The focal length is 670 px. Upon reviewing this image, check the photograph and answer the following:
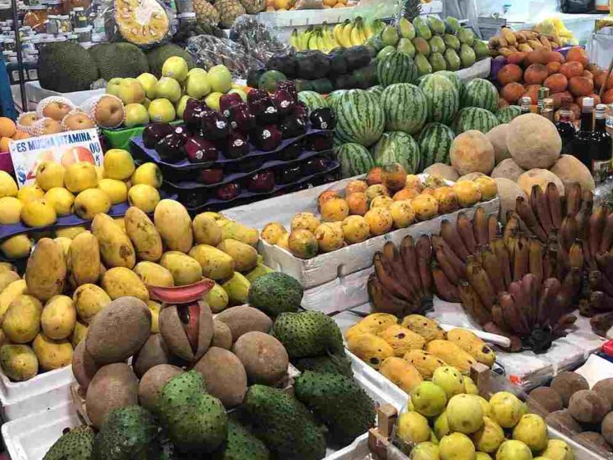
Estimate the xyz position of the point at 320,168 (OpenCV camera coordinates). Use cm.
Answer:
(7, -28, 306)

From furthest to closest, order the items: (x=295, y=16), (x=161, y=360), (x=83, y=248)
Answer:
(x=295, y=16)
(x=83, y=248)
(x=161, y=360)

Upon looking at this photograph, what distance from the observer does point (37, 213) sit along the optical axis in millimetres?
2400

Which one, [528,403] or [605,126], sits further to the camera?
[605,126]

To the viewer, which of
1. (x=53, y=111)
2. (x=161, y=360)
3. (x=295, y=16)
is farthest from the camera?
(x=295, y=16)

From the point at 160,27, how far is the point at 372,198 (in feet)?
6.85

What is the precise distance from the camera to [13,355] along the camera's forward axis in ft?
6.12

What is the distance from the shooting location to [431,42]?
4.31 m

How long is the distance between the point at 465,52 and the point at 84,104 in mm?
2484

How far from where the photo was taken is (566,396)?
1880 millimetres

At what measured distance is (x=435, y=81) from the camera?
369 centimetres

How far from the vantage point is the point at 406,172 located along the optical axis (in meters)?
3.05

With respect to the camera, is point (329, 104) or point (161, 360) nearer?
point (161, 360)

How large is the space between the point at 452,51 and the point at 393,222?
2145 millimetres

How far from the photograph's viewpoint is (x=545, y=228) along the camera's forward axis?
2.68 metres

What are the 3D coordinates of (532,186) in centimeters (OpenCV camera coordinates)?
(102, -20, 297)

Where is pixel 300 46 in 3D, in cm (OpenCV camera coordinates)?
(-4, -136, 493)

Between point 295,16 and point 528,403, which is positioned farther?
point 295,16

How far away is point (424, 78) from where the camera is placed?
12.4 ft

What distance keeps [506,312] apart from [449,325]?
0.24 meters

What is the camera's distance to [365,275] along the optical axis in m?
2.58

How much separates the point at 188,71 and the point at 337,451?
2456 mm

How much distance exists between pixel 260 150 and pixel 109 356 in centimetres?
149
